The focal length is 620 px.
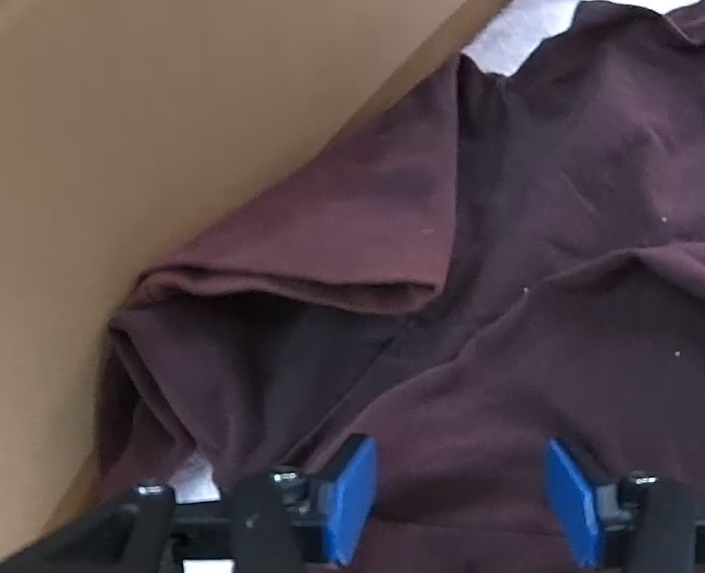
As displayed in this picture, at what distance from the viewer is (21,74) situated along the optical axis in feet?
0.45

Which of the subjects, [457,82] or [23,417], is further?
[457,82]

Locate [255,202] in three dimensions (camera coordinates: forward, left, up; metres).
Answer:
(0.213, 0.034, 0.029)

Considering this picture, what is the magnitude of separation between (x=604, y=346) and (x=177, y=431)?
0.14 meters

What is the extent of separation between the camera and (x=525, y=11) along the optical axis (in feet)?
0.92

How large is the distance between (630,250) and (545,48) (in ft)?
0.28

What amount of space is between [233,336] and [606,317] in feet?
0.38

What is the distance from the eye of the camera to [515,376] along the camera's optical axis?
0.585 feet

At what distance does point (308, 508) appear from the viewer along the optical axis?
97mm

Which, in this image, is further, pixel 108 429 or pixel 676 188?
pixel 108 429

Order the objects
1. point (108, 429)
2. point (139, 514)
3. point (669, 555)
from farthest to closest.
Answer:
point (108, 429) → point (139, 514) → point (669, 555)

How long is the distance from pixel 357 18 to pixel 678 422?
0.595 ft

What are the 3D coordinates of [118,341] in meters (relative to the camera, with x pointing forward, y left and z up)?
(0.191, 0.077, -0.017)

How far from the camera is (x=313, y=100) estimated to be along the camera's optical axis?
228 millimetres

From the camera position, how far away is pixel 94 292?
19.1cm

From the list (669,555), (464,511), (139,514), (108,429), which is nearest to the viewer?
(669,555)

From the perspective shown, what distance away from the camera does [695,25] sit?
19.6 cm

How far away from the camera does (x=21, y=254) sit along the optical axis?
16.3 centimetres

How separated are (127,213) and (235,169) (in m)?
0.04

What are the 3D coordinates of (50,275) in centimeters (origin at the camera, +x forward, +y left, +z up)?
(17.4, 9.4, 0.4)

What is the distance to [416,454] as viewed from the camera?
0.529 ft

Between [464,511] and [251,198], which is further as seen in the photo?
[251,198]

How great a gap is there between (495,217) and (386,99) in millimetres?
92
